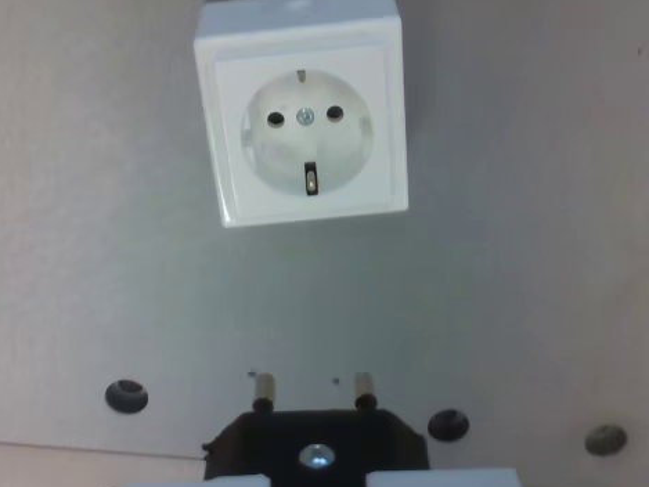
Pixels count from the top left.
depth of the point at <67, 296>: 0.332 m
shallower of the point at <111, 14> and the point at <334, 360>: The point at <111, 14>
depth at the point at <49, 204>: 0.314 m
the point at <440, 352> z-depth: 0.352 m
closest to lens, the point at <195, 412> or the point at <627, 118>: The point at <627, 118>
straight-line distance the point at <334, 360> to the point at <440, 352>: 0.045 m
